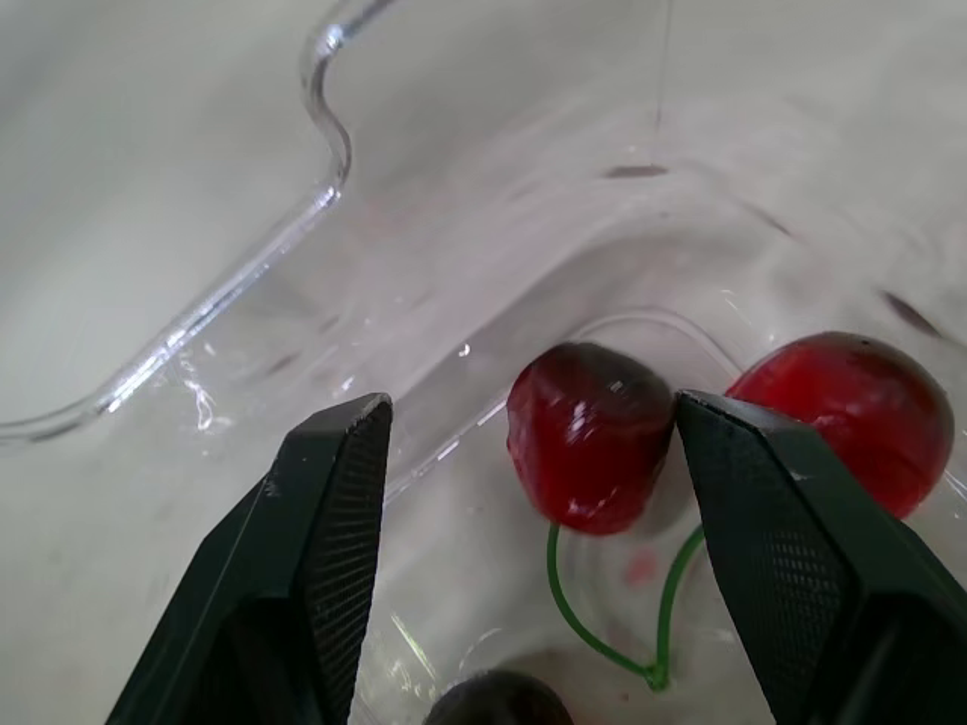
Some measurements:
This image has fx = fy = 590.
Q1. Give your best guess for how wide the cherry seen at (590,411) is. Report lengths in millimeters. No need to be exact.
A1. 31

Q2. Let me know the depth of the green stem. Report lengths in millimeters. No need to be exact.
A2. 110

